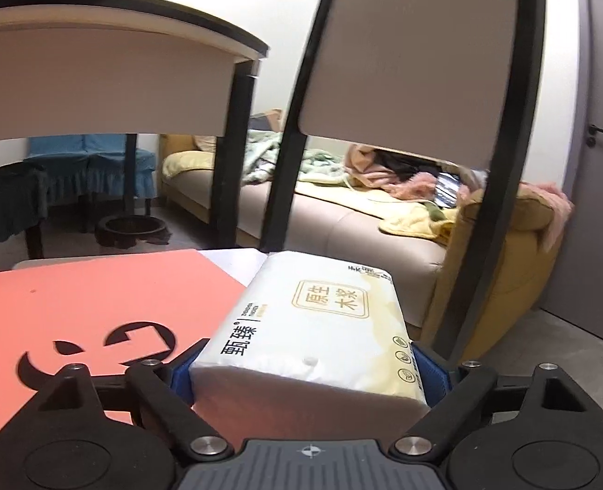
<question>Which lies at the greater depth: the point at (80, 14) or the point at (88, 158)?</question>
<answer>the point at (88, 158)</answer>
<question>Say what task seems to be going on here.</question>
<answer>The gripper seems to be picking up or placing a pack of tissues.</answer>
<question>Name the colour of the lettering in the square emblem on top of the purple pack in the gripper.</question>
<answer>Gold, but the pack is mostly white, not purple.</answer>
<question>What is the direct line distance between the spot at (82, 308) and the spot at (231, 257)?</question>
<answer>264 mm</answer>
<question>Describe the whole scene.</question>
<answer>A gripper holds a white pack with Chinese lettering over a surface with a coral-red sheet on it. Behind it are dark-framed chairs or similar furniture and a light sofa piled with clothes and blankets. A blue-covered seat is on the left, and part of a grey door shows on the right.</answer>
